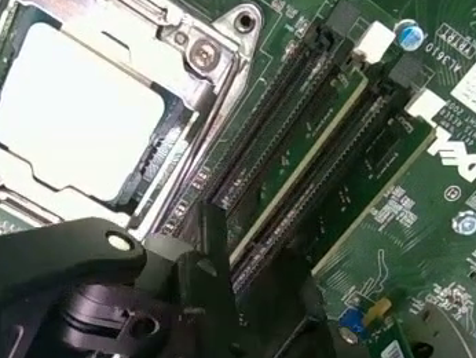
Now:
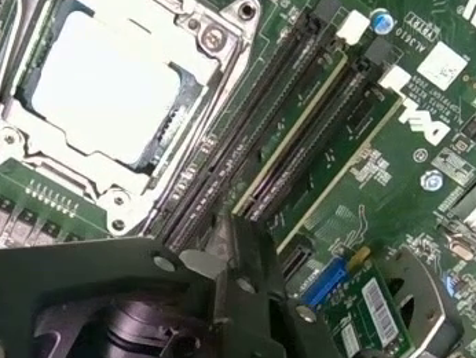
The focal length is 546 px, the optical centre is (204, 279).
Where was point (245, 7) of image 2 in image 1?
[243, 18]
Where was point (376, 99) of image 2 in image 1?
[401, 130]
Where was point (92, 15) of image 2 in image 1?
[59, 28]
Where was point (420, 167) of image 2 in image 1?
[452, 207]
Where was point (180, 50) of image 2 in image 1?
[165, 68]
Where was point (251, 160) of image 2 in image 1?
[249, 198]
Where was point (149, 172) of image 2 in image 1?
[130, 211]
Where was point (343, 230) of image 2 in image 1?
[359, 278]
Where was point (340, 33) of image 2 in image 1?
[358, 49]
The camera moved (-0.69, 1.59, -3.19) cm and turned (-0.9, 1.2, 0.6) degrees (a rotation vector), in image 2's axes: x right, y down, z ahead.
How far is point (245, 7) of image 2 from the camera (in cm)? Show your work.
In image 1: (243, 18)
Lens distortion: small
With the camera's turn undone = (243, 18) rotated by (0.9, -1.2, -0.6) degrees = (229, 7)
Shift in x = 229 − 245 = -16 px
Pixels from centre = 229 − 204 = 25 px
Depth = (focal length × move right − pixels from centre × move ahead) ÷ shift = (546 × (-0.69) − 25 × (-3.19)) ÷ (-16) = (-376.74 − (-79.75)) ÷ (-16) = -296.99 ÷ (-16) = 18.6 cm
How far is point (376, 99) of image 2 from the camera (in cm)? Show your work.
In image 1: (401, 130)
Lens distortion: small
With the camera's turn undone = (401, 130) rotated by (0.9, -1.2, -0.6) degrees = (387, 120)
Shift in y = 120 − 99 = 21 px
Pixels from centre = 120 − 279 = -159 px
Depth = (focal length × move down − pixels from centre × move ahead) ÷ shift = (546 × 1.59 − (-159) × (-3.19)) ÷ 21 = (868.14 − 507.21) ÷ 21 = 360.93 ÷ 21 = 17.2 cm
